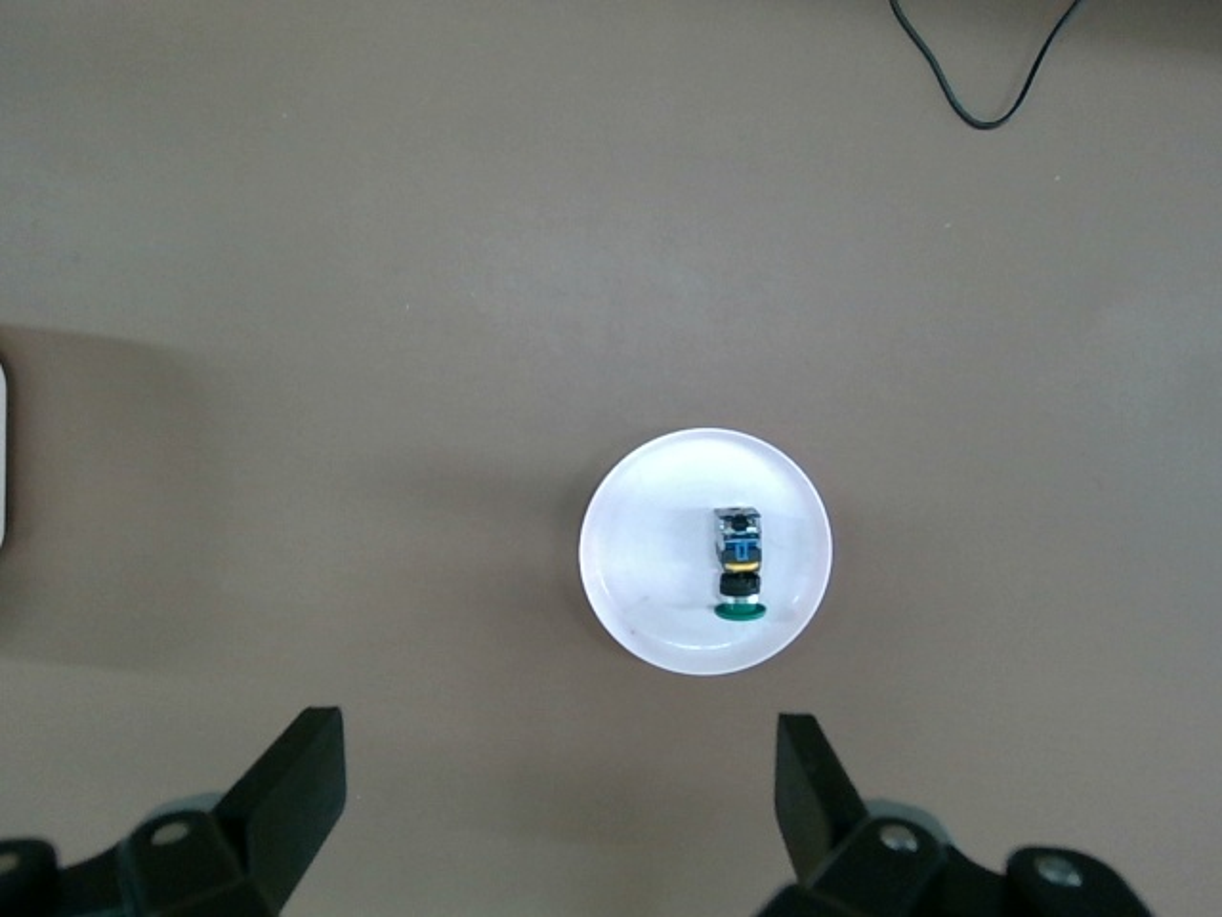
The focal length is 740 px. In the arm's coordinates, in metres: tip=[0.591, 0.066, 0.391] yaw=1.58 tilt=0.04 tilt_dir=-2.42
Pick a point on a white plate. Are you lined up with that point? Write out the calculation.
White plate: pixel (652, 572)
Spot straight below the gripper: (610, 498)
Error right in the picture ≈ 0.030 m
Error up in the picture ≈ -0.057 m
Picture right, in the arm's axes = (cos(yaw), sin(yaw)) = (cos(1.58), sin(1.58)) = (-0.009, 1.000)
Picture up, in the arm's axes = (-sin(yaw), cos(yaw)) = (-1.000, -0.009)
Move = error right · picture right + error up · picture up = 0.030 · (-0.009, 1.000) + (-0.057) · (-1.000, -0.009) = (0.057, 0.031) m
Goal = tip + move = (0.591, 0.066) + (0.057, 0.031) = (0.648, 0.097) m
Distance to move = √(0.057² + 0.031²) = 0.065 m
Lined up (within 0.02 m)? 0.065 ≥ 0.02, so no
